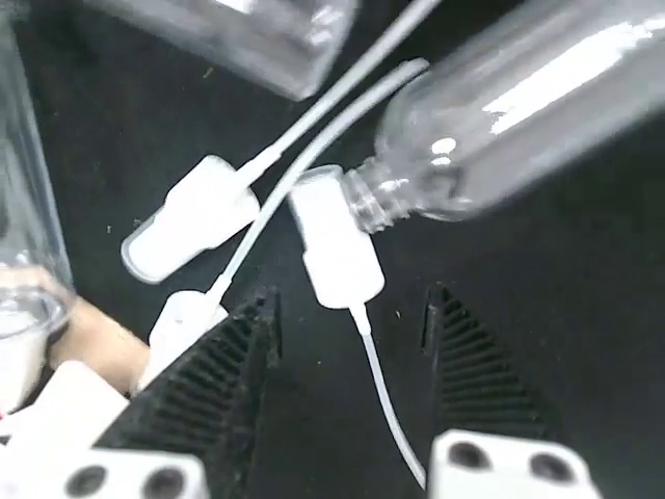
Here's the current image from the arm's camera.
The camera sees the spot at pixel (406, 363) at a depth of 7 in.
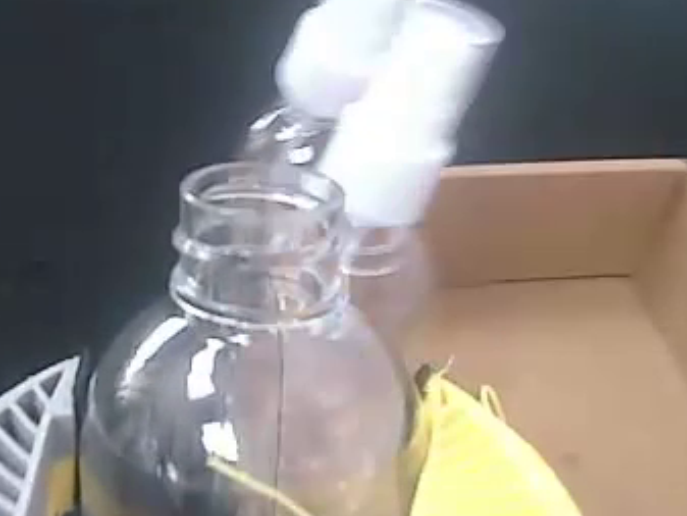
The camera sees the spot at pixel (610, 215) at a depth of 13 in.
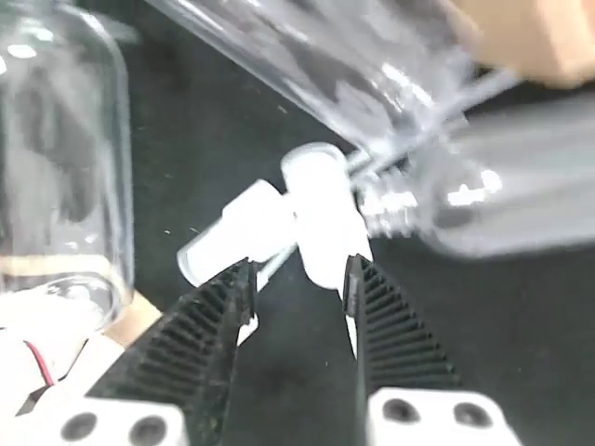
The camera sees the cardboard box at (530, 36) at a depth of 4 in.
